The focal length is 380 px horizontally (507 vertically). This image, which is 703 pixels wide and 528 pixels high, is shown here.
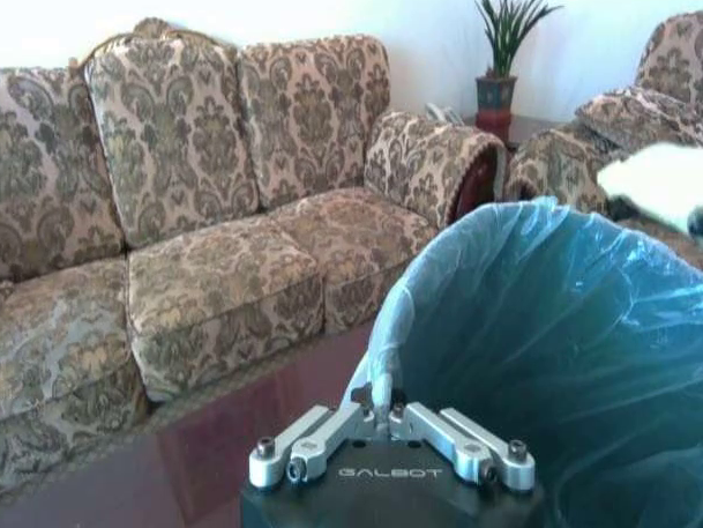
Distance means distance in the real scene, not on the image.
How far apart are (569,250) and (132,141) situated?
5.167 feet

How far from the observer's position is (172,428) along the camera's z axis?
0.71 m

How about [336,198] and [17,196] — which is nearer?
[17,196]

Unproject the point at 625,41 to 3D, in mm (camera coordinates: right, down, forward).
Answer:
(1815, -1109, 2462)

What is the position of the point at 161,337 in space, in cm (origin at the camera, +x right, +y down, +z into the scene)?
(-52.0, 15.1, 103.1)

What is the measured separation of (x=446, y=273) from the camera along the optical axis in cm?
23.9

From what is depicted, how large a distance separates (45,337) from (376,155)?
136.4cm

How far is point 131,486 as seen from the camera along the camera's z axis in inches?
24.73

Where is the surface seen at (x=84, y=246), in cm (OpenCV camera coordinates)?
(-97.9, -4.7, 139.4)

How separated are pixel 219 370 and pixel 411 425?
3.420 ft

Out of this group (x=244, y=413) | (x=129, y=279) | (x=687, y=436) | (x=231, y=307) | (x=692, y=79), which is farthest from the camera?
(x=692, y=79)

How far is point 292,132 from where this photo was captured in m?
1.70

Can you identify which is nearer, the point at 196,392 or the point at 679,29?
the point at 196,392

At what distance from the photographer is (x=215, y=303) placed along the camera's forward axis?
110.0cm

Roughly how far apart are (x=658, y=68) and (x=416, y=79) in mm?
1226

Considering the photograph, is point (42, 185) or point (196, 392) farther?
point (42, 185)

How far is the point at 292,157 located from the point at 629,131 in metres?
1.31

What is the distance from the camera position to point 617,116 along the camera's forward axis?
1332 mm

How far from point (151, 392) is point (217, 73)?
992mm

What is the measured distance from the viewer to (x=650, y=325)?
238 millimetres

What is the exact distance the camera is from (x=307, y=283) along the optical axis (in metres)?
1.21

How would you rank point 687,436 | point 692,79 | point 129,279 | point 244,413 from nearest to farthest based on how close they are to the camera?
point 687,436 < point 244,413 < point 129,279 < point 692,79

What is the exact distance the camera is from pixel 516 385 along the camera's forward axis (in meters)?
0.28
